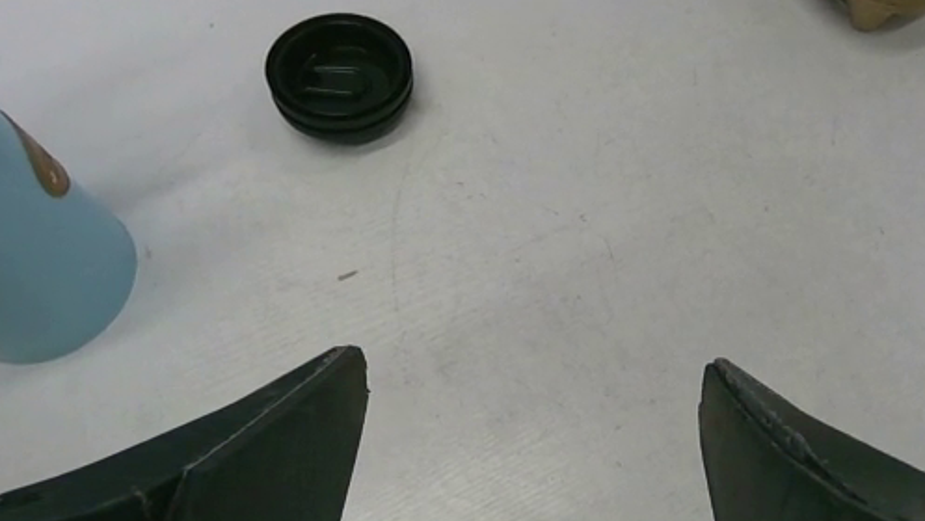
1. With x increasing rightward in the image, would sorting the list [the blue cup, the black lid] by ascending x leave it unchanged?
Yes.
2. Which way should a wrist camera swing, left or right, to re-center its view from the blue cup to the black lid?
Right.
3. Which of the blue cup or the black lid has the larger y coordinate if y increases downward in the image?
The blue cup.
